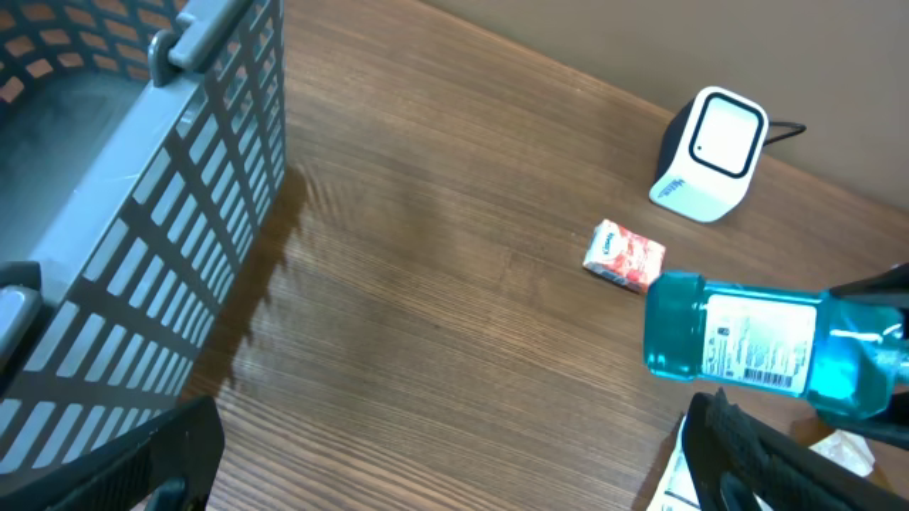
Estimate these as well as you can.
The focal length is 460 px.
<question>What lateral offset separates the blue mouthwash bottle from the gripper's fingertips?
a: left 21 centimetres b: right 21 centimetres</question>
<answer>b</answer>
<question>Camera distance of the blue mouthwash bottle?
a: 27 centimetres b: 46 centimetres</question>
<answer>a</answer>
